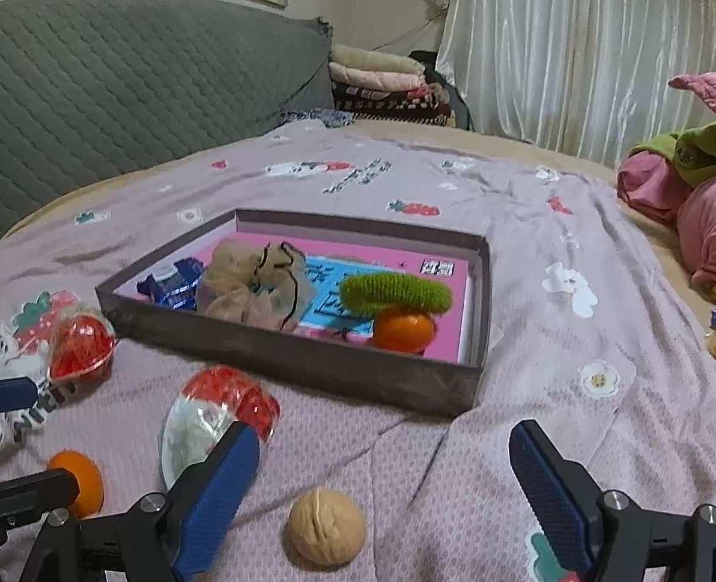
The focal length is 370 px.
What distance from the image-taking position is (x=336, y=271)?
0.347 metres

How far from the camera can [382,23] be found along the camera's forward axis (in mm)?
2291

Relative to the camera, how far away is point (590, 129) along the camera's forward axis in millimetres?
2131

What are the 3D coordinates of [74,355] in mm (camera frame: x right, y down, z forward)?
(-188, 37, 187)

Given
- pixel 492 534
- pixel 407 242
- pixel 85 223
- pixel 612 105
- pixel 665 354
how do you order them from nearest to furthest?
pixel 492 534 < pixel 665 354 < pixel 407 242 < pixel 85 223 < pixel 612 105

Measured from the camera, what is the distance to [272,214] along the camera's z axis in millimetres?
432

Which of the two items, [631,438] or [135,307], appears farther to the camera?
[135,307]

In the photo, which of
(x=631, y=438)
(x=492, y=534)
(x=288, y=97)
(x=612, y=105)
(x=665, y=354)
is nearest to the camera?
(x=492, y=534)

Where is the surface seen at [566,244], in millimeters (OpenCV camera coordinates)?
(281, -69, 442)

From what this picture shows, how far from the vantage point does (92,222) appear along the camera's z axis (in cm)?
47.1

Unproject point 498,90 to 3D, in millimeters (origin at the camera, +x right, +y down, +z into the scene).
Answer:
(977, -1489, 2263)

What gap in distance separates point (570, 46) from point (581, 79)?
27.1cm

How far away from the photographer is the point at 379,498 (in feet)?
0.503

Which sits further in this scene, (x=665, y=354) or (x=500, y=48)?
(x=500, y=48)

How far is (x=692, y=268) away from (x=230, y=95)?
1366 mm

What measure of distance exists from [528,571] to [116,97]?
1092 mm

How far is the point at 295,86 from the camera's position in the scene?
145.9cm

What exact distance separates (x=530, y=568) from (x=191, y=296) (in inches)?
11.01

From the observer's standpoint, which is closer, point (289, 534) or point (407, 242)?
point (289, 534)

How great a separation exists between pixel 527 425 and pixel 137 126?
3.465 ft

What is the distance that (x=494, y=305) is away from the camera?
0.305 m

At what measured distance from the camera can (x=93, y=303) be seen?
290mm

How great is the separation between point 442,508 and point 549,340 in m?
0.174
